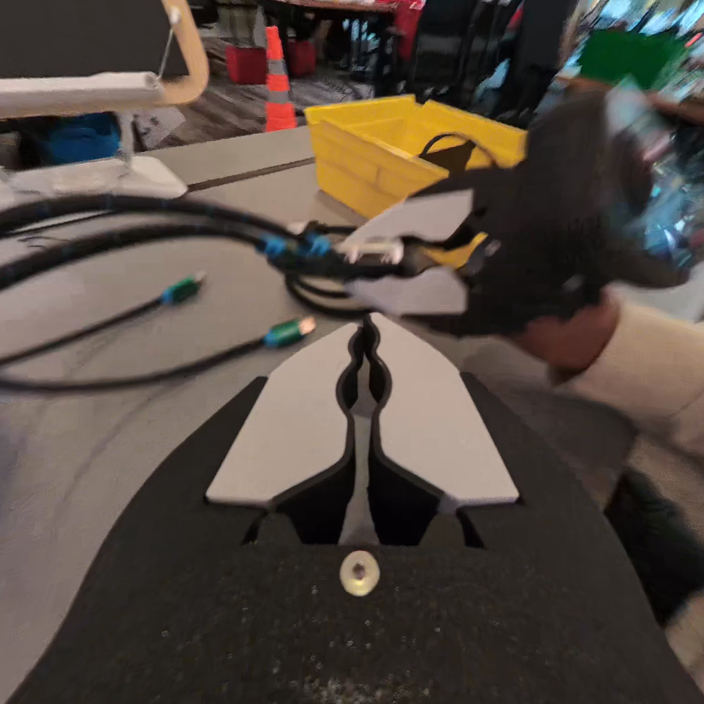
the surface at (x=591, y=55)/the surface at (x=196, y=128) farther from lens ... surface at (x=196, y=128)
the surface at (x=8, y=469) z distance from camera (feet) ... 0.7
camera depth of the surface at (x=346, y=131) (feet) ... 1.3
estimated depth of the surface at (x=381, y=23) (feet) ... 8.4
the surface at (x=313, y=83) behind the surface at (x=280, y=13) (depth) (feet) ... 5.3
true distance the surface at (x=591, y=55) to the surface at (x=381, y=23) (feet) ... 7.3
dist the surface at (x=8, y=469) to the surface at (x=313, y=83) (feet) ... 15.8
distance between the surface at (x=280, y=13) and the surface at (x=346, y=131) (feet) ... 8.9
